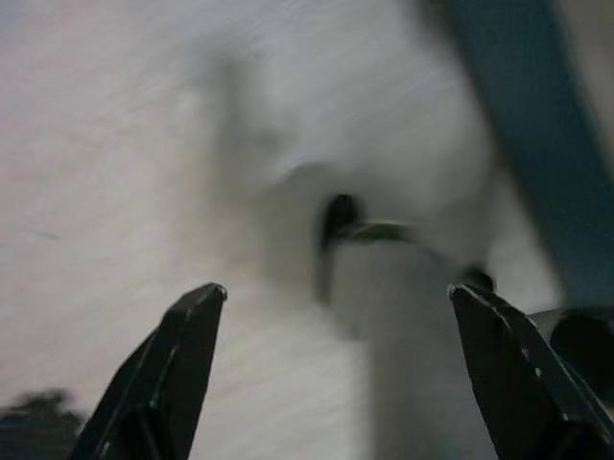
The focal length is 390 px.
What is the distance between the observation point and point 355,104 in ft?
1.91

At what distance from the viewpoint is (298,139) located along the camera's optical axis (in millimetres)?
582

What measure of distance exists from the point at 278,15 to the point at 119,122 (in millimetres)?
273

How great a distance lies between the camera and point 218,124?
0.57 meters

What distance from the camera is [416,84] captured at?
58.9 cm

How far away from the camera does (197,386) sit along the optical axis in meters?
0.09

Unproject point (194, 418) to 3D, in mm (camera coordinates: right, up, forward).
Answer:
(-25, -41, 85)

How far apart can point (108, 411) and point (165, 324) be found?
21 mm

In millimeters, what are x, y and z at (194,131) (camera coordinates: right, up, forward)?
(-167, 143, 564)

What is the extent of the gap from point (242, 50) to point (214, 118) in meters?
0.10

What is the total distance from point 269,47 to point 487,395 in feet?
1.84

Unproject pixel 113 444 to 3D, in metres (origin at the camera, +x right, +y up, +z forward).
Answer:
(-0.031, -0.034, 0.062)

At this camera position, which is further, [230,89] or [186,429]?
[230,89]

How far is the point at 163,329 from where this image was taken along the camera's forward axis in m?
0.08

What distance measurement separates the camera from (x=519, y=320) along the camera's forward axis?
84 millimetres

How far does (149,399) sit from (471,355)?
0.259 ft

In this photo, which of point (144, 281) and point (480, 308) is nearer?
point (480, 308)

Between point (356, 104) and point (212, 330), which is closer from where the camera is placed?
point (212, 330)

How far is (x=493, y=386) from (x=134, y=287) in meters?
0.59

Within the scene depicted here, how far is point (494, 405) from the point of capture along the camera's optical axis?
8.8 cm

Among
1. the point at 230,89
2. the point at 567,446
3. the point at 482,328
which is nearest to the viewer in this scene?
the point at 567,446

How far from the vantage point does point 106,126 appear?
0.55 meters

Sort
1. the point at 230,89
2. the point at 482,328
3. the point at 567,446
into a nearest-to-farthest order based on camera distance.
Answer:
the point at 567,446 < the point at 482,328 < the point at 230,89
